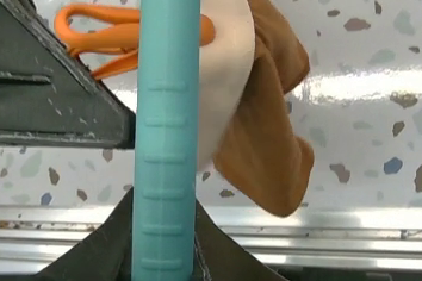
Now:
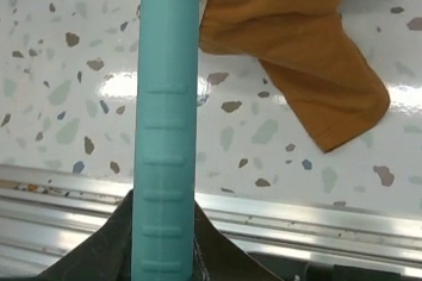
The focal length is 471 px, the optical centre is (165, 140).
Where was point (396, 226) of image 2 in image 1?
[359, 220]
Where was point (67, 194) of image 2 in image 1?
[38, 227]
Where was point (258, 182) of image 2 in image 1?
[222, 193]
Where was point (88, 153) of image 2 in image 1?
[54, 183]
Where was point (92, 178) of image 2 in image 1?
[61, 207]
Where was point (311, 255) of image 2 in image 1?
[284, 258]
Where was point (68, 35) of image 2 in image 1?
hidden
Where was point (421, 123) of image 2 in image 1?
[369, 118]
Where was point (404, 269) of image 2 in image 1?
[370, 261]
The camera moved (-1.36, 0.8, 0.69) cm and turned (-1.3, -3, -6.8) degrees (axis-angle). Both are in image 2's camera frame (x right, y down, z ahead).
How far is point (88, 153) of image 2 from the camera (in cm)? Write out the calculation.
Same point in image 1: (54, 183)
Lens distortion: small
Without the rotation = (54, 183) rotated by (1.3, 3, 6.8) degrees = (76, 160)
Parallax in x = 76 - 88 = -12 px
Pixels from centre = 76 - 165 = -89 px
Depth = (focal length * move right - pixels from centre * move ahead) / parallax = (471 * (-1.36) - (-89) * 0.69) / (-12) = (-640.56 - (-61.41)) / (-12) = -579.15 / (-12) = 48.3 cm
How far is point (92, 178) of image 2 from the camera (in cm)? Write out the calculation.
Same point in image 1: (61, 207)
Lens distortion: small
Without the rotation = (61, 207) rotated by (1.3, 3, 6.8) degrees = (80, 184)
Parallax in x = 80 - 92 = -12 px
Pixels from centre = 80 - 165 = -85 px
Depth = (focal length * move right - pixels from centre * move ahead) / parallax = (471 * (-1.36) - (-85) * 0.69) / (-12) = (-640.56 - (-58.65)) / (-12) = -581.91 / (-12) = 48.5 cm
